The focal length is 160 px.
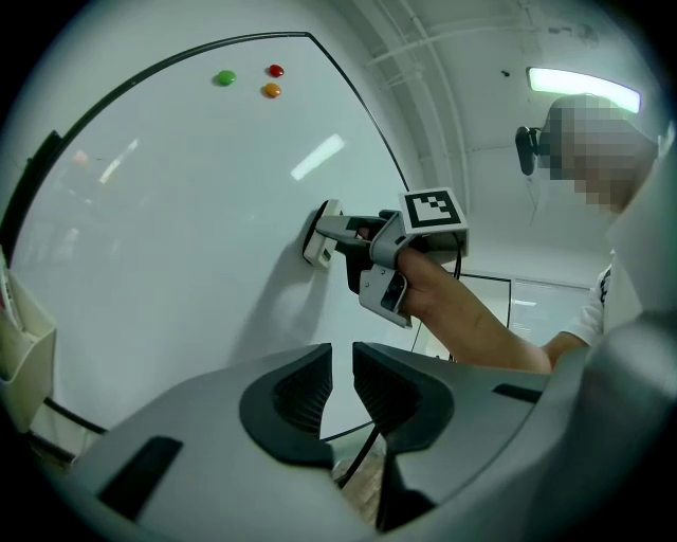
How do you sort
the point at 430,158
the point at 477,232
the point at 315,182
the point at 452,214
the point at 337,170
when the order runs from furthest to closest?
the point at 477,232, the point at 430,158, the point at 337,170, the point at 315,182, the point at 452,214

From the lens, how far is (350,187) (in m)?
0.33

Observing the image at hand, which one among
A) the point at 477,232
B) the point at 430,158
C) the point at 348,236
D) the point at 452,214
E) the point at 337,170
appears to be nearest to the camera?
the point at 452,214

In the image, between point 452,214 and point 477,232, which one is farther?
point 477,232

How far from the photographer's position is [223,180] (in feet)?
0.53

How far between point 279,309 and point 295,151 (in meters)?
0.26

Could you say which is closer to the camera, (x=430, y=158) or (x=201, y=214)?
(x=201, y=214)

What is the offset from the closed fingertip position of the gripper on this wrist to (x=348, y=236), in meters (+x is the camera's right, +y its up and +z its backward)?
(0.003, 0.091, -0.084)

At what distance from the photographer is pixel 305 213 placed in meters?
0.26

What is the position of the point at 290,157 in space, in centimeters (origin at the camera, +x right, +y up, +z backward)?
(-8.1, 18.0, -22.5)

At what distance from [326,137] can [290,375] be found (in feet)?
1.23

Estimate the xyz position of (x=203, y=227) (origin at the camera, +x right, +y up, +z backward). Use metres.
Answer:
(-0.163, 0.048, -0.154)

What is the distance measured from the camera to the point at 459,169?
1.66 m

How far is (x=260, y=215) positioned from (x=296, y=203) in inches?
2.51

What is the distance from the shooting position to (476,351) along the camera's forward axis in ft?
0.42

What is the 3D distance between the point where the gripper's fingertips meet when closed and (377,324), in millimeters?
362

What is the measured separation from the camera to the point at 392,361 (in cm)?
7.2

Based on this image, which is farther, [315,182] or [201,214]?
[315,182]

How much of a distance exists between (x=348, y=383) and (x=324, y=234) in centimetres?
37.9

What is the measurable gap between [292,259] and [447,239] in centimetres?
21.6

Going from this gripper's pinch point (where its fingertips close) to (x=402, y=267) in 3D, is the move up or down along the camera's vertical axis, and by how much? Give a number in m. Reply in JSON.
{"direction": "up", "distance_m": 0.053}

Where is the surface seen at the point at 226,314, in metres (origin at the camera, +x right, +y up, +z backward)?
(-0.147, -0.062, -0.178)

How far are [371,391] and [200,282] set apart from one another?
0.21 metres

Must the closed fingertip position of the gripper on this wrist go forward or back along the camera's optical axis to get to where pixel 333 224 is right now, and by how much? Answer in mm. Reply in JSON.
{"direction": "forward", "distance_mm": 102}

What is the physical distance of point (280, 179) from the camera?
219mm

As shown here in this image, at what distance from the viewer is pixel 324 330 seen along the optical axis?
0.973 feet

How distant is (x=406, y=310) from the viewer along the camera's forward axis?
0.544 feet
